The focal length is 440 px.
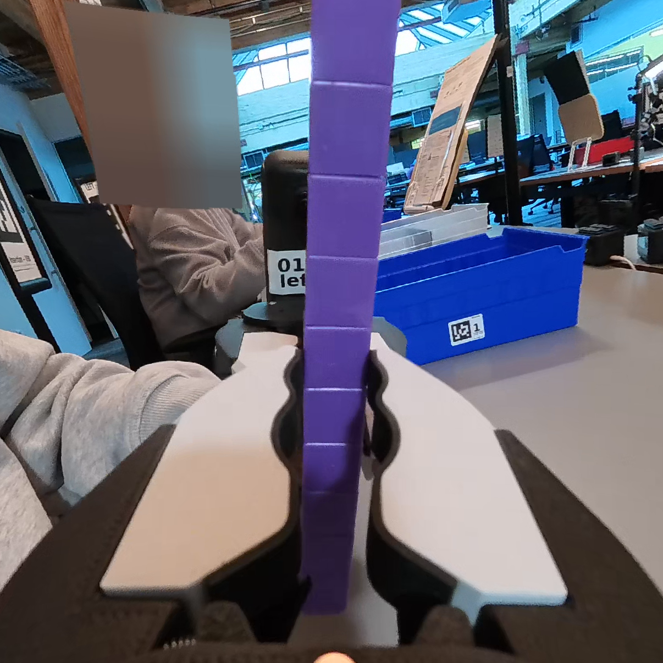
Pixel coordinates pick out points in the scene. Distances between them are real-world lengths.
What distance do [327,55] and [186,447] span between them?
89 mm

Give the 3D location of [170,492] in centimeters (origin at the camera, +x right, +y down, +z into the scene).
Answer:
(-2.9, 2.9, 7.7)

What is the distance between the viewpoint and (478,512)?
73mm

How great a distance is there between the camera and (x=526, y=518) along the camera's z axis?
0.237 feet

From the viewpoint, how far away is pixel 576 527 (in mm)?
70

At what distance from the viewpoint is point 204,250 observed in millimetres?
1078

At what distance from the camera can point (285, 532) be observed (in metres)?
0.069

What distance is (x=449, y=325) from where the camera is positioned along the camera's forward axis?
51.1cm

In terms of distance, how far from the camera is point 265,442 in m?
0.089

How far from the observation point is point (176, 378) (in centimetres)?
36.0

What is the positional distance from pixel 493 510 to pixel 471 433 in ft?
0.069

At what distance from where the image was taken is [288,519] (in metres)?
0.071

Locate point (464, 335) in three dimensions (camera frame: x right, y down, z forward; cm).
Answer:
(15.6, 0.9, 51.6)

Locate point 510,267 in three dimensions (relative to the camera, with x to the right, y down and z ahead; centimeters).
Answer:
(19.6, -6.5, 48.9)
